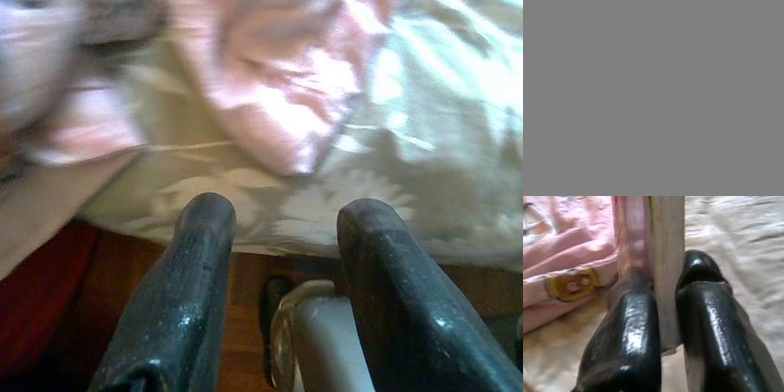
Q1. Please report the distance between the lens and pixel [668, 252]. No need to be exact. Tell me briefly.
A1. It's 3 in away.

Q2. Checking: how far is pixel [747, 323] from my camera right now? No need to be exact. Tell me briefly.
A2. Depth: 3 in.

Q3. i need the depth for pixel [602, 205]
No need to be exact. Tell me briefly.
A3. Roughly 21 in.

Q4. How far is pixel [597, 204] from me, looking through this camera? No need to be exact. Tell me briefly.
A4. It's 21 in away.

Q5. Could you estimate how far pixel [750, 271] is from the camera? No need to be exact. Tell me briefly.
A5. Close to 17 in.

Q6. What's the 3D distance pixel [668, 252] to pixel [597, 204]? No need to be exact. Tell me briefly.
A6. Just about 19 in.

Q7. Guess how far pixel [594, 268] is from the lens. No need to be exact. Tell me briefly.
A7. Roughly 16 in.

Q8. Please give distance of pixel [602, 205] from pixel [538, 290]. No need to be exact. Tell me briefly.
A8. Roughly 9 in.

